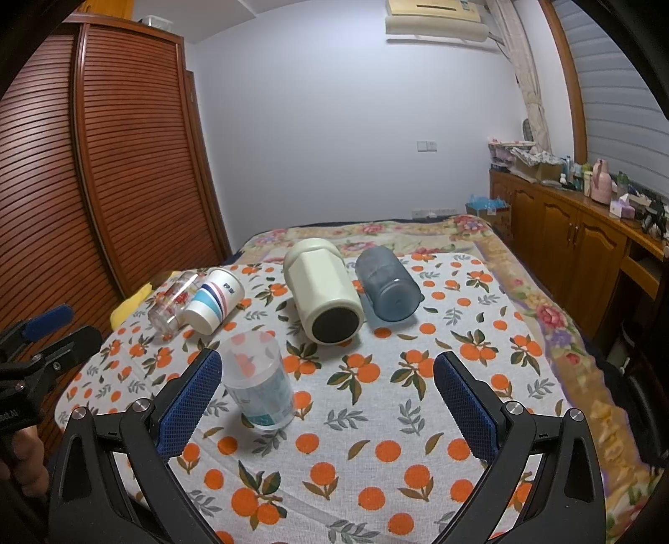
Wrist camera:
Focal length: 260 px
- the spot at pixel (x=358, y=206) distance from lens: 2.19m.
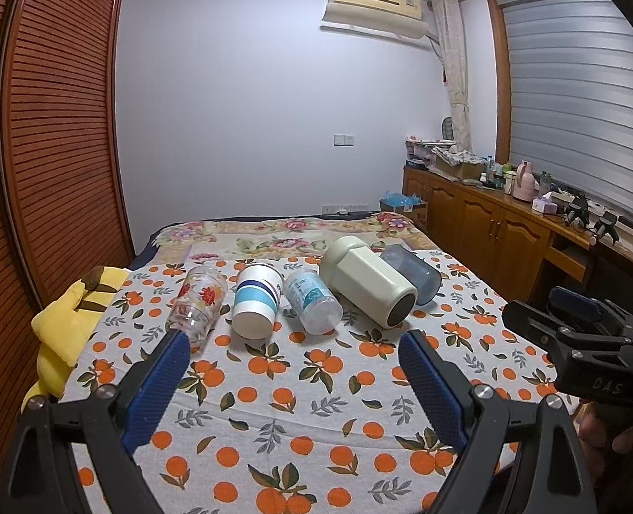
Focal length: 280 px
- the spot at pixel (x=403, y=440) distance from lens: 0.22m.
